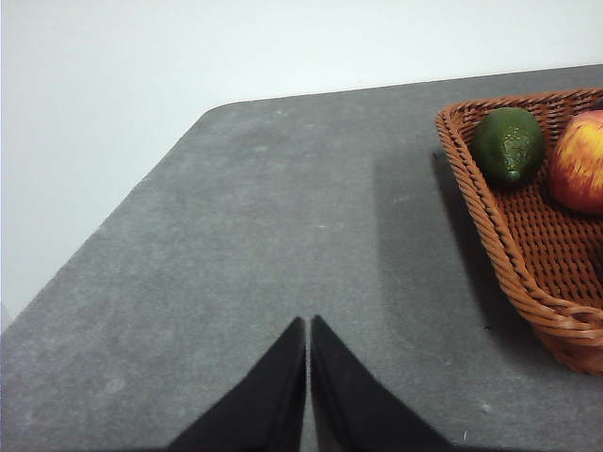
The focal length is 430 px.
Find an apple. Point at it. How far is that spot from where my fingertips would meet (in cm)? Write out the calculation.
Where the fingertips would meet: pixel (312, 329), depth ~ 12.3 cm
Apple: pixel (579, 160), depth ~ 29.2 cm
Ahead = object depth - fingertip depth = 29.2 - 12.3 = 16.9 cm
Right of the fingertips ~ 18.3 cm
Down from the fingertips ~ -7.5 cm
Straight-line distance = sqrt(ahead**2 + right**2 + down**2) = sqrt(16.9**2 + 18.3**2 + (-7.5)**2) = 26.0 cm
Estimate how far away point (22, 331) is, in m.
0.312
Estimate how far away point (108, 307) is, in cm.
32.2
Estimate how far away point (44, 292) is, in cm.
34.8
